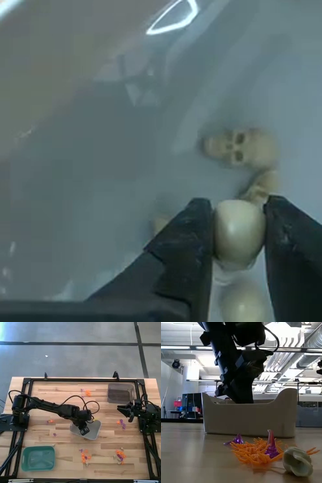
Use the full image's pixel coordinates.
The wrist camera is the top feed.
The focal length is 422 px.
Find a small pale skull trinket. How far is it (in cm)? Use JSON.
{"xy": [235, 231], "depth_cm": 9.7}
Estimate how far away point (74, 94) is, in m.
0.143
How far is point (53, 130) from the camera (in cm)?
14.2
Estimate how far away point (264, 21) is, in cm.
15.8
